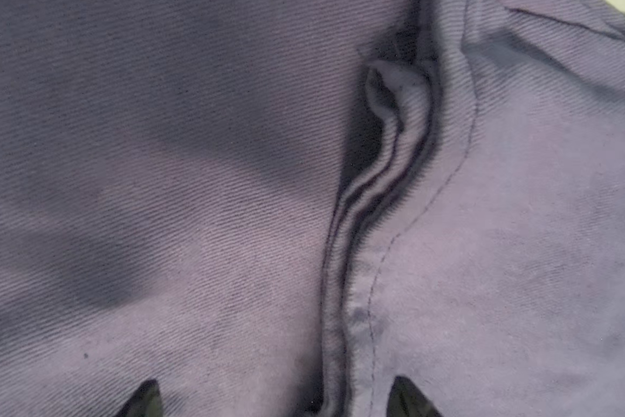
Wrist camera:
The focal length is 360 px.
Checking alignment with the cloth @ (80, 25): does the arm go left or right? left
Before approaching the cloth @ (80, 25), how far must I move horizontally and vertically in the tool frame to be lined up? 5.1 centimeters left / 7.9 centimeters up
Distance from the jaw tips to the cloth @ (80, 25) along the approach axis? 4.3 centimeters
